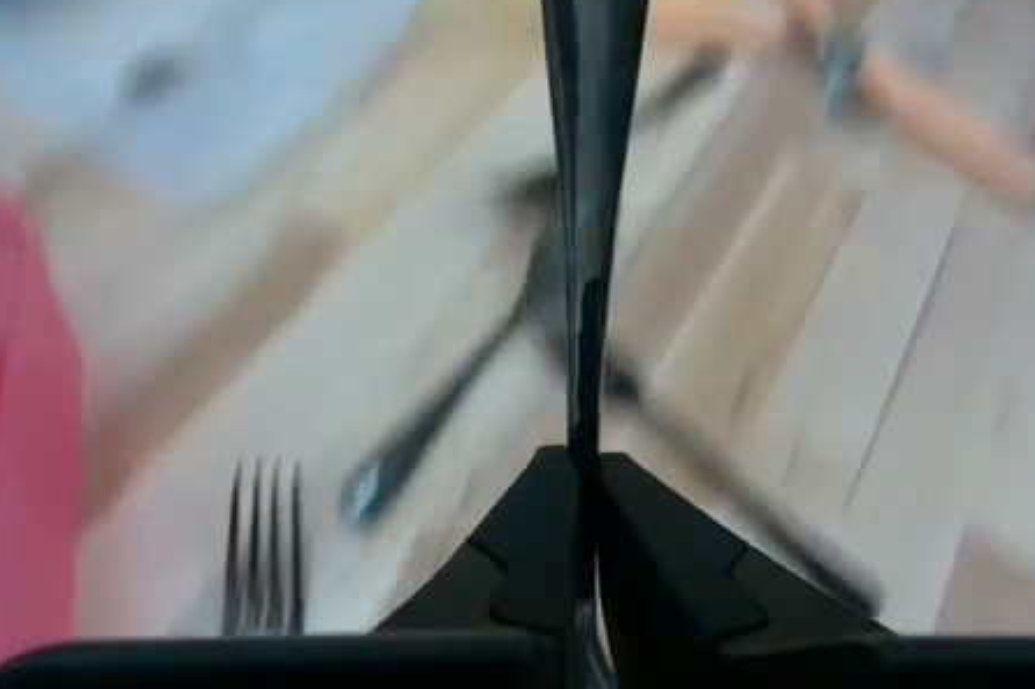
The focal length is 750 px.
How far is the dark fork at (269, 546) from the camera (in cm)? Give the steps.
Physical span ≈ 2.5 cm
Edges: (228, 545), (302, 548)
Span in pixels = sqrt((302 - 228)^2 + (548 - 545)^2) = 74 px
Depth = focal length * physical span / span in pixels = 750 * 2.5 / 74 = 25.3 cm
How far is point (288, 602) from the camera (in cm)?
24.5
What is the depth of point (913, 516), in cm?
28.9
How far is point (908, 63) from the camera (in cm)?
42.4
